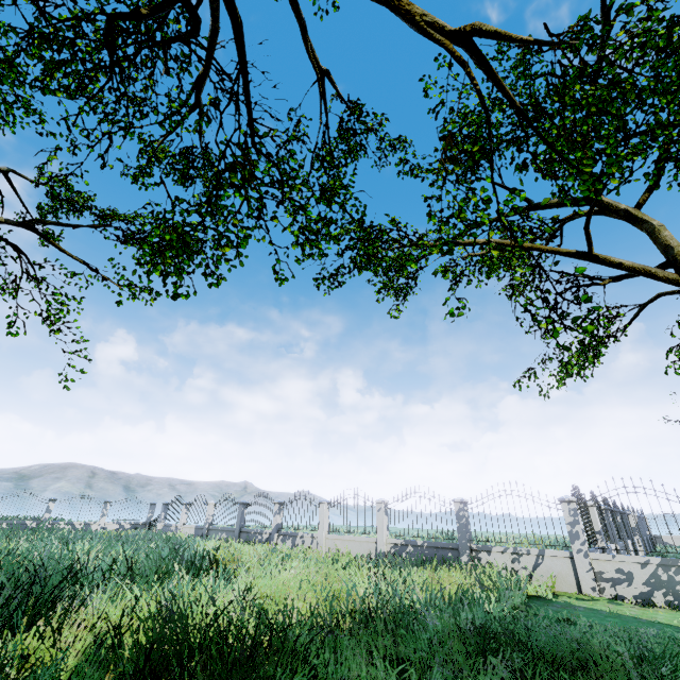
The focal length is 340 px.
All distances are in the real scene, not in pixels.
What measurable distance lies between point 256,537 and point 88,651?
1527 centimetres

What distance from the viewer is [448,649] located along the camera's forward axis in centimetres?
455

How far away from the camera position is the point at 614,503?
56.7 feet

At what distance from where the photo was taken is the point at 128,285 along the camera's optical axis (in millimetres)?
20672

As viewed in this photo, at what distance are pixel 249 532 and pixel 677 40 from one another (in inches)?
916

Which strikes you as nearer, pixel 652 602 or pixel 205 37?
pixel 652 602

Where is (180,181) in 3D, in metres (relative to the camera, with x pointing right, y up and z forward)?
(-10.60, 10.53, 22.53)

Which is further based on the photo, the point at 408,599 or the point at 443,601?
the point at 408,599

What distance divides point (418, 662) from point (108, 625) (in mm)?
3975

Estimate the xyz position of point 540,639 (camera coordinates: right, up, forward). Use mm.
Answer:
(2828, -4223, 4801)

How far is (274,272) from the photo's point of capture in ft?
37.8

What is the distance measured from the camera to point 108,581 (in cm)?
607

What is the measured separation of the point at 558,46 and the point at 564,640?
13017 millimetres

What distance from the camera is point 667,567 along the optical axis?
8055mm

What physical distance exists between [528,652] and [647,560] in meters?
6.78

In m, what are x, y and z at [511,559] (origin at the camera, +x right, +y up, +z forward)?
(5.11, -6.53, 10.12)

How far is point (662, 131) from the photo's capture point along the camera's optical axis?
537 inches

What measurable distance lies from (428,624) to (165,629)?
343cm

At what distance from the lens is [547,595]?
8539 millimetres

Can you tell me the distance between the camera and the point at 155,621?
449cm

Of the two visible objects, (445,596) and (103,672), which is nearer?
(103,672)

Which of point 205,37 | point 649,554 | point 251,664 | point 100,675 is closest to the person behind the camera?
point 100,675

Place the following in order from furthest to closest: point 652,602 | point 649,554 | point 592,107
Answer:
point 649,554 → point 592,107 → point 652,602
